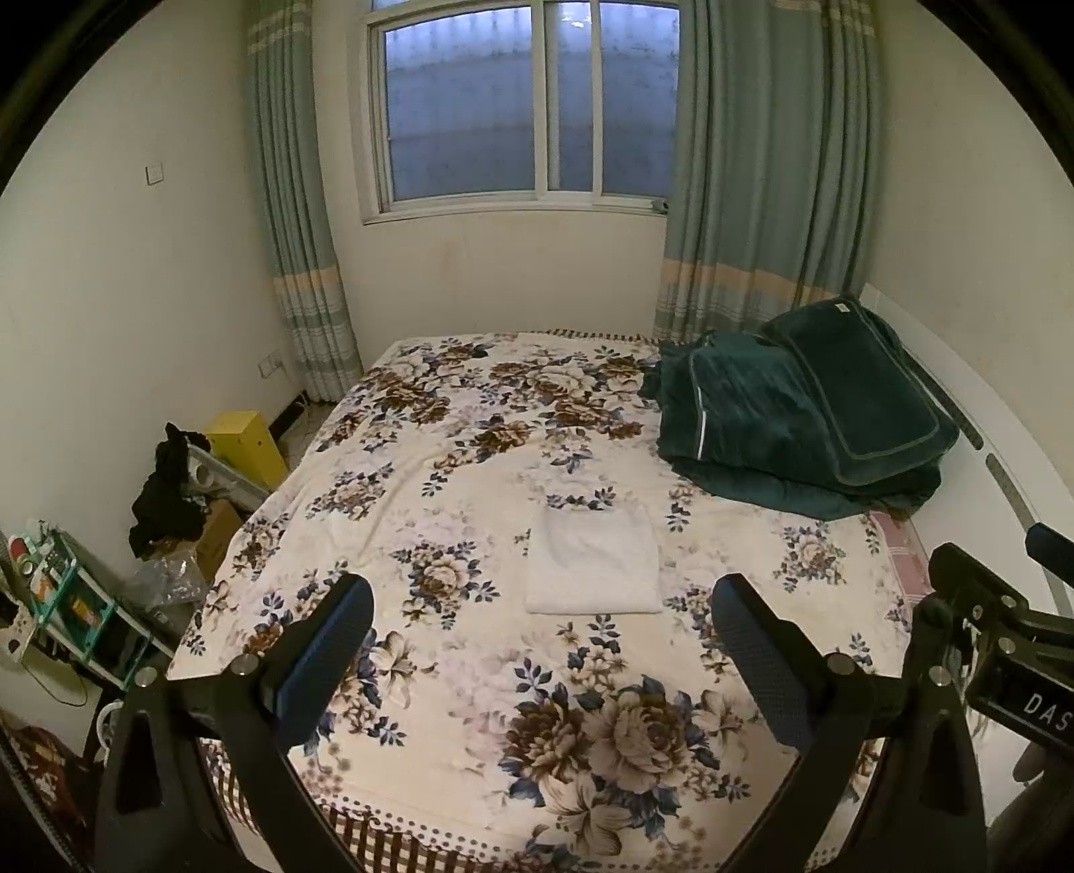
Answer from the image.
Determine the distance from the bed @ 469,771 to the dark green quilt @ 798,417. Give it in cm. Close to 99.4 cm.
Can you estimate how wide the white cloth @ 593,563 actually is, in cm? roughly 26.7 cm
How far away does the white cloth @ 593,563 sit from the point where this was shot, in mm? The white cloth @ 593,563 sits about 790 mm away.
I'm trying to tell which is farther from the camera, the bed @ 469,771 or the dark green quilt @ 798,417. The dark green quilt lies farther out.
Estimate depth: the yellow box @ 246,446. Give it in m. It's roughly 1.400 m from the lens.
